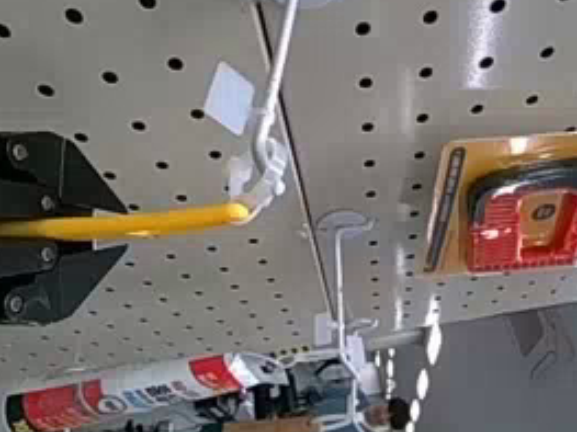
[INFO] the white hook at (275, 75) camera range: 145 mm
[INFO] point-to-point distance the point at (207, 255)–the point at (448, 297): 231 mm
[INFO] measured depth of the point at (314, 310): 423 mm
